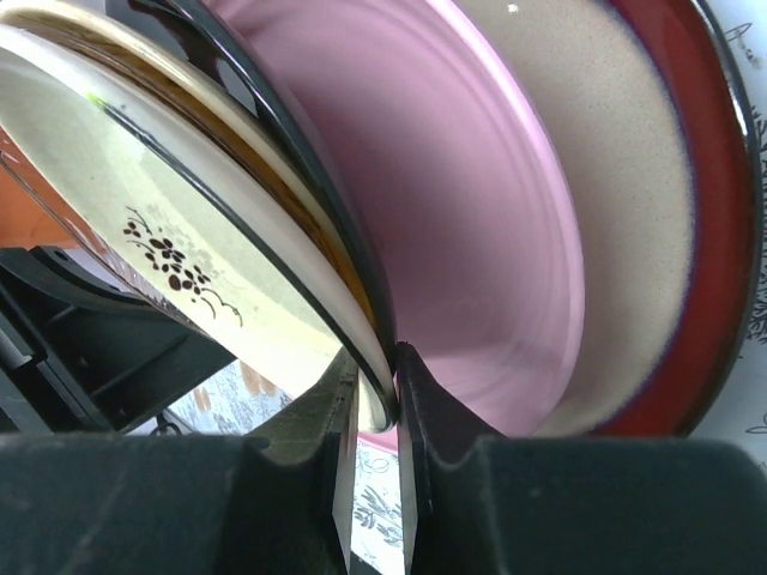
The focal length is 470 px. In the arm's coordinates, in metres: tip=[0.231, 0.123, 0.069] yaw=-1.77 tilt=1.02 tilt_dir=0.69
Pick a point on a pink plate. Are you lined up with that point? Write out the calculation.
Pink plate: pixel (438, 143)
Where the gripper would land if lowered straight down: (475, 321)
Gap right in the picture ~ -0.014 m
Gap up in the picture ~ 0.064 m
Picture right, in the arm's axes = (cos(yaw), sin(yaw)) = (cos(-1.77), sin(-1.77)) = (-0.198, -0.980)
Picture up, in the arm's axes = (-sin(yaw), cos(yaw)) = (0.980, -0.198)
Move = gap right * picture right + gap up * picture up = -0.014 * (-0.198, -0.980) + 0.064 * (0.980, -0.198) = (0.065, 0.001) m
New position = tip + move = (0.231, 0.123) + (0.065, 0.001) = (0.296, 0.124) m
Length of the move = sqrt(0.065**2 + 0.001**2) = 0.065 m
Lined up (within 0.02 m)? 0.065 >= 0.02, so no
